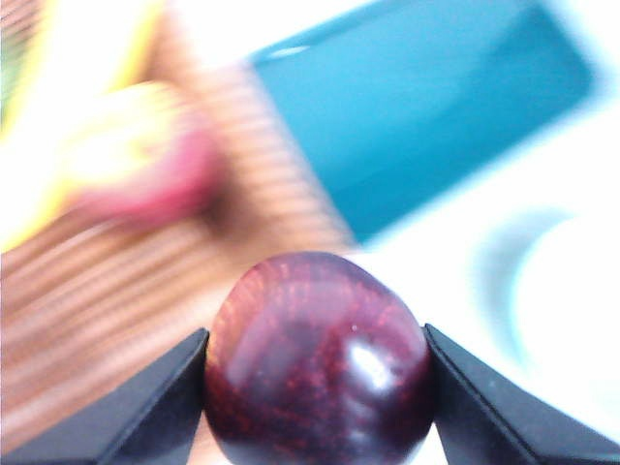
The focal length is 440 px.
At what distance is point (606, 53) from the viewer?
13.59 inches

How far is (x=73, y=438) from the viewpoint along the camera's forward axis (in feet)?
0.24

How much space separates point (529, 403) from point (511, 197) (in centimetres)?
25.7

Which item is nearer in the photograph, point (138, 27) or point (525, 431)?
point (525, 431)

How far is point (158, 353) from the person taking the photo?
25.4 cm

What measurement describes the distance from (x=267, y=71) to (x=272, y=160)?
0.351ft

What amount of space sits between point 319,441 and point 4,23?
285 millimetres

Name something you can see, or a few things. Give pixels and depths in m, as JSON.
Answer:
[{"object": "plum", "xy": [318, 360], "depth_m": 0.097}]

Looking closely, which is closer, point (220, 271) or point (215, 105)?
point (215, 105)

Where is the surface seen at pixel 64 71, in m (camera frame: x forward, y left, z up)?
(0.225, 0.129, 0.083)

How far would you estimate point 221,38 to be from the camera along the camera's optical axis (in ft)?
1.03

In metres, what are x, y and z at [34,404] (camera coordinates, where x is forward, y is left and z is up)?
(0.239, 0.153, -0.093)

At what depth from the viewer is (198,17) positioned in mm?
243

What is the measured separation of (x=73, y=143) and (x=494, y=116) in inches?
10.76

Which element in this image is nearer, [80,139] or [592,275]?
[80,139]

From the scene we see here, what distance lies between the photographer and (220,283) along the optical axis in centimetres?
26.7

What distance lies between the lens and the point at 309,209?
228mm

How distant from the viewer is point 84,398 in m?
0.24
